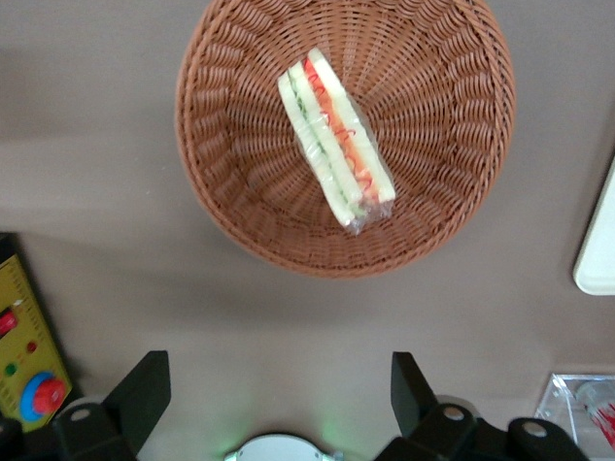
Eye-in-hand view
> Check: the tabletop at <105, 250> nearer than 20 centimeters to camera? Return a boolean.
False
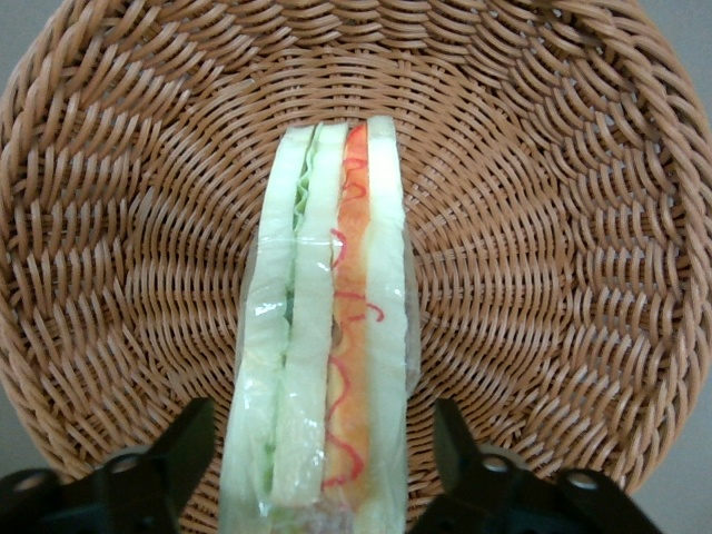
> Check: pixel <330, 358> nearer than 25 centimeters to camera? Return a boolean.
True
